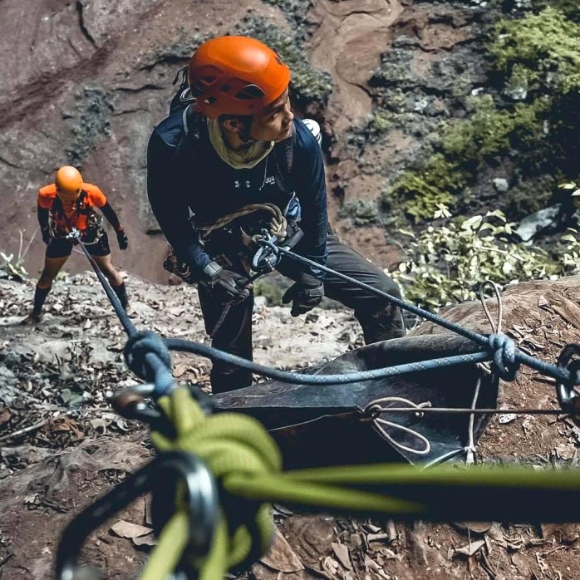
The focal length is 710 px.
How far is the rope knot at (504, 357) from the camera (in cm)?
222.5
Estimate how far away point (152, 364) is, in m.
1.640
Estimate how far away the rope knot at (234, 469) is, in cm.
107.2
